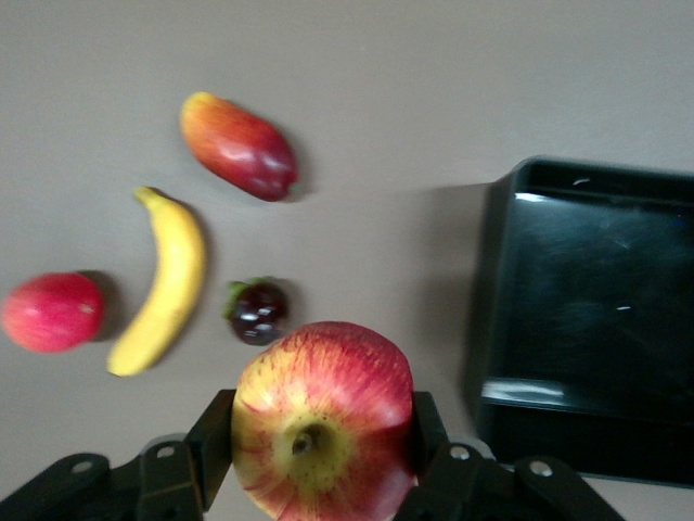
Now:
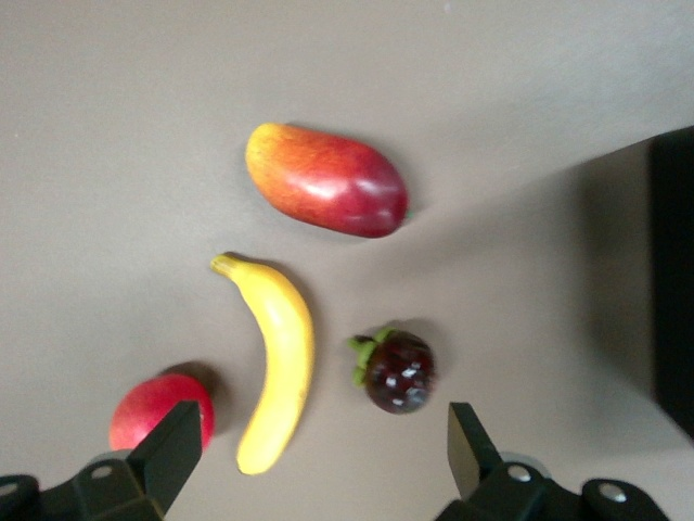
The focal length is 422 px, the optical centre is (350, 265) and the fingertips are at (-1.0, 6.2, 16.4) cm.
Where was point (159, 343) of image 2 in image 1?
[74, 249]
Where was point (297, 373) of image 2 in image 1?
[176, 293]
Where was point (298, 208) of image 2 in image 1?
[212, 162]
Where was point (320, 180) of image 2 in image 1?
[231, 143]
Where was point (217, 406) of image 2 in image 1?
[107, 313]
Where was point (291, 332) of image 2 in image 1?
[181, 260]
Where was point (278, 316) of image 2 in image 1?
[175, 246]
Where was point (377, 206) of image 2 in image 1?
[271, 175]
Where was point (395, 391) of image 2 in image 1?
[249, 324]
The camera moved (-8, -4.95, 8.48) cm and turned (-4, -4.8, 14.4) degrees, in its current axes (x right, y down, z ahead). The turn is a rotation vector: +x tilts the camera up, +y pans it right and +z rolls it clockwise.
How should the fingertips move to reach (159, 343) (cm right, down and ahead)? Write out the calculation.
Same point in image 1: (74, 249)
Lens distortion: small
Without the rotation = (74, 249) rotated by (4, 4.8, -14.4) degrees = (123, 283)
Shift in y = 283 - 343 = -60 px
Pixels from centre = 283 - 265 = 18 px
Depth = (focal length * move down - pixels from centre * move ahead) / shift = (422 * (-4.95) - 18 * 8.48) / (-60) = (-2088.9 - 152.64) / (-60) = -2241.54 / (-60) = 37.4 cm
Right of the camera ~ -17.0 cm
Down from the camera ~ 7.0 cm
Offset = (right, down, depth) - fingertips = (-17.0, 7.0, 37.4) - (-1.0, 6.2, 16.4) = (-16.0, 0.8, 21.0) cm
Between the fingers? no
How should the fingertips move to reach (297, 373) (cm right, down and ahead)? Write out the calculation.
Same point in image 1: (176, 293)
Lens distortion: small
Without the rotation = (176, 293) rotated by (4, 4.8, -14.4) degrees = (225, 300)
Shift in y = 300 - 373 = -73 px
Pixels from centre = 300 - 265 = 35 px
Depth = (focal length * move down - pixels from centre * move ahead) / shift = (422 * (-4.95) - 35 * 8.48) / (-73) = (-2088.9 - 296.8) / (-73) = -2385.7 / (-73) = 32.7 cm
Right of the camera = (x - centre x) * depth / focal length = (297 - 350) * 32.7 / 422 = -4.1 cm
Down from the camera = (y - centre y) * depth / focal length = (373 - 265) * 32.7 / 422 = 8.4 cm
Offset = (right, down, depth) - fingertips = (-4.1, 8.4, 32.7) - (-1.0, 6.2, 16.4) = (-3.1, 2.2, 16.3) cm
Between the fingers? no
